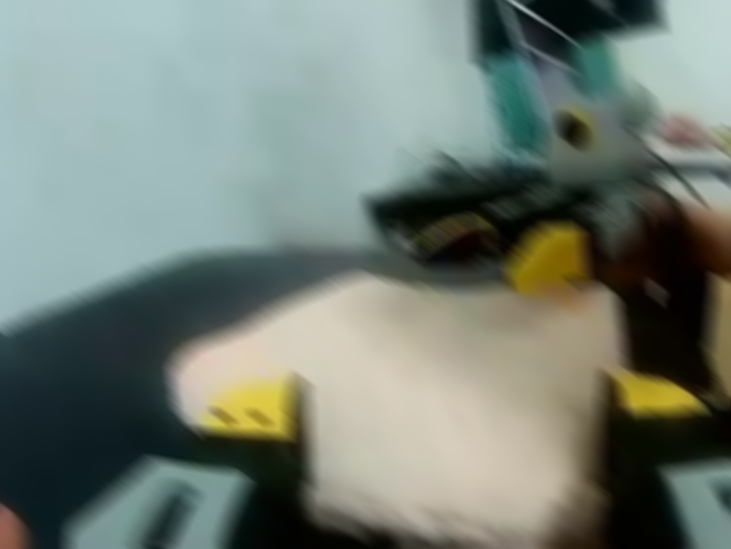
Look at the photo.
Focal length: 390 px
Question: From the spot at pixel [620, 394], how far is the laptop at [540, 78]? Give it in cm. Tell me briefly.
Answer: Somewhere around 54.5 cm.

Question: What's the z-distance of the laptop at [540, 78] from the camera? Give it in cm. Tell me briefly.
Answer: Depth: 48.0 cm.

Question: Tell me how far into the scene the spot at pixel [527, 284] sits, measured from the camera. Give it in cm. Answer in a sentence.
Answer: It's 17.8 cm away.

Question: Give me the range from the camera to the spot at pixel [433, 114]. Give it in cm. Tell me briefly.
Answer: Maybe 161.2 cm.

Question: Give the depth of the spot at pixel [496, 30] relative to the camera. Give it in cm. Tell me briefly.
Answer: About 89.4 cm.

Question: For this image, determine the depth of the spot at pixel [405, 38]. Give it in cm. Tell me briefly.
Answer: Looks like 133.8 cm.

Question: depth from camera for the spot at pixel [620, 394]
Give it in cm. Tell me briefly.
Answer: Roughly 7.9 cm from the viewpoint.

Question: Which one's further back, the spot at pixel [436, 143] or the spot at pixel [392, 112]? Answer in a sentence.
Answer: I think the spot at pixel [436, 143].

